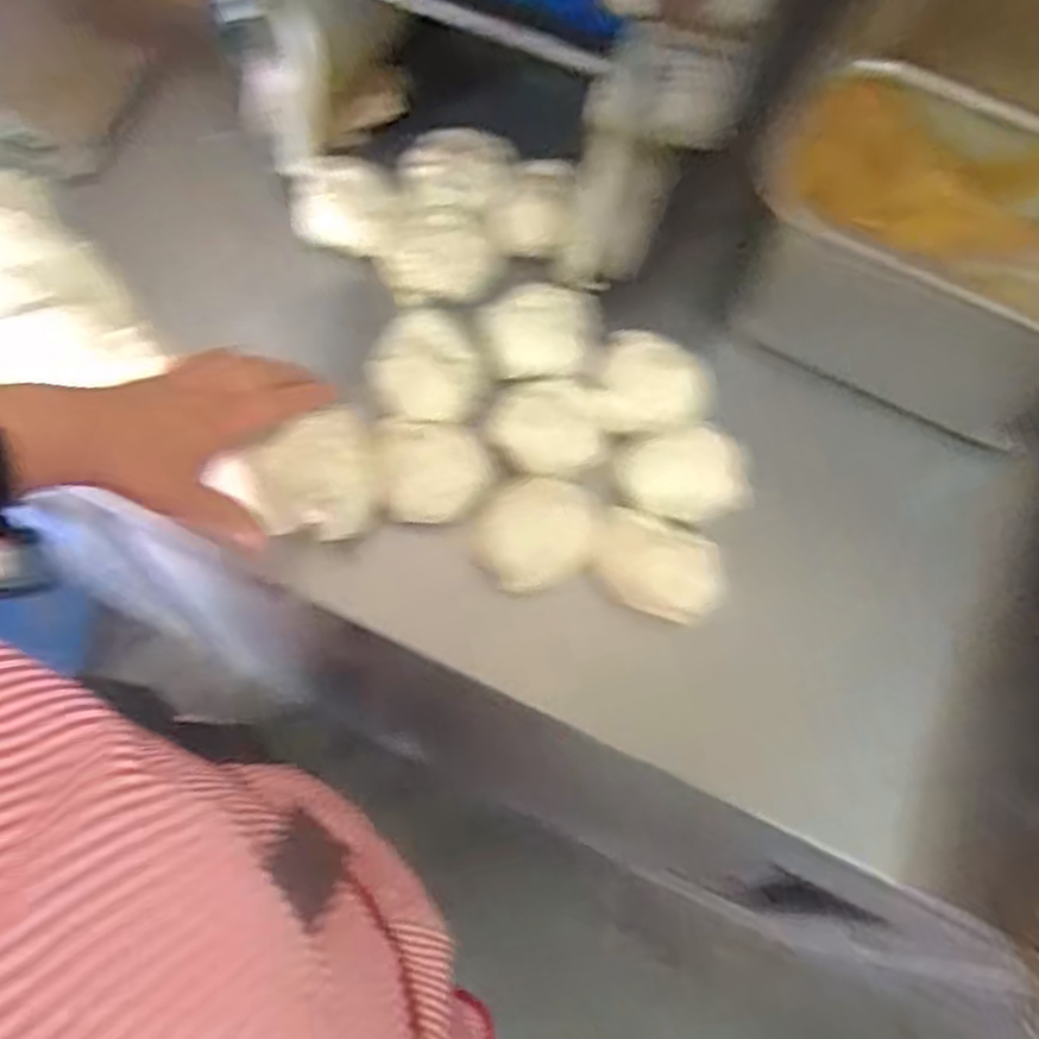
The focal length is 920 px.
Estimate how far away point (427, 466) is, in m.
0.567
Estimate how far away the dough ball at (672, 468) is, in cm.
58.9
